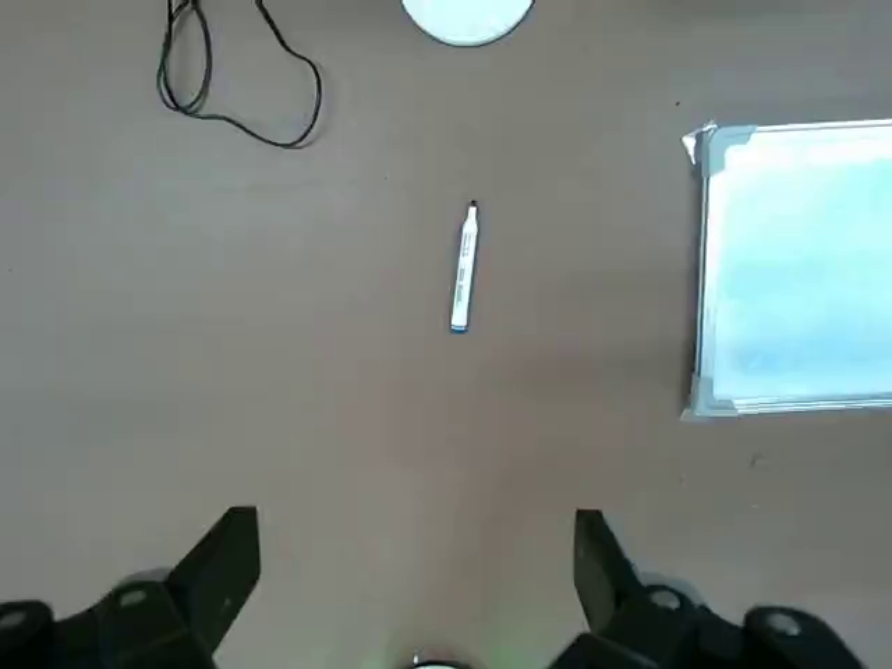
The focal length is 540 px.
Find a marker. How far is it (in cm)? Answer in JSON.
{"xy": [468, 230], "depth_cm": 55.8}
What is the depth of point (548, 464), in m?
0.61
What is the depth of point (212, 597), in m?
0.11
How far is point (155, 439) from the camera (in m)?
0.61
